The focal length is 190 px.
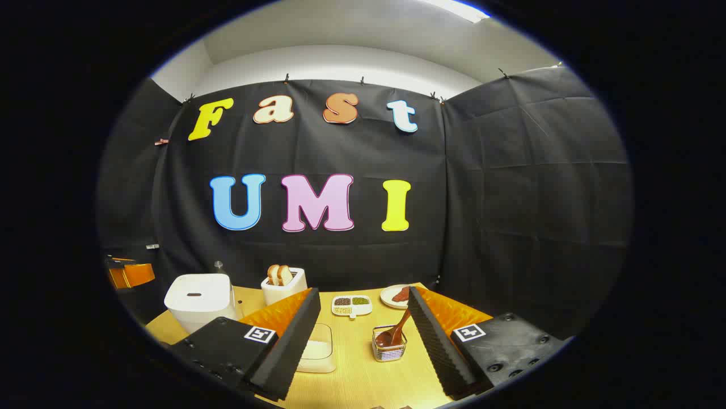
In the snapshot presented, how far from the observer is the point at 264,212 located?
785 millimetres

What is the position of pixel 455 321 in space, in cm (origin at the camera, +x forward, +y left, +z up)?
(7.6, -5.3, -7.4)

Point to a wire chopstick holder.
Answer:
[389,345]

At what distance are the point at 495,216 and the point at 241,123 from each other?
150.6cm

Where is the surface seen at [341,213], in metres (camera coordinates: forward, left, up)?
(0.906, 0.116, -0.024)

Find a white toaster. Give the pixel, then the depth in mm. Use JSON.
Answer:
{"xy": [283, 284], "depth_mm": 537}

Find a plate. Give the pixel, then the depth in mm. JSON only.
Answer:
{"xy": [395, 296], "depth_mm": 688}

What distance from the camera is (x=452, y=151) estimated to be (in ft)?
3.576

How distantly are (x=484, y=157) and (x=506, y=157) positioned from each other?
0.158 meters

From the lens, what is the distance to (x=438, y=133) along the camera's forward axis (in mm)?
1176

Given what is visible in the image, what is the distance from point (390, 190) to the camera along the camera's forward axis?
1001 millimetres

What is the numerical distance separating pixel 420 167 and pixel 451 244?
585mm

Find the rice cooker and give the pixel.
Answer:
(198, 301)

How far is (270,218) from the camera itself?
79.6cm

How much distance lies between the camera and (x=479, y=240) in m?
0.854

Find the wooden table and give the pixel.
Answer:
(363, 380)

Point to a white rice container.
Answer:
[315, 353]

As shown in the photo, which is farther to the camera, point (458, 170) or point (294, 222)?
point (458, 170)

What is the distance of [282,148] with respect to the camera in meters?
0.818

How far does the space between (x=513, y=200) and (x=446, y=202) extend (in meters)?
0.487

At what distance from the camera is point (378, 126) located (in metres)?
1.015
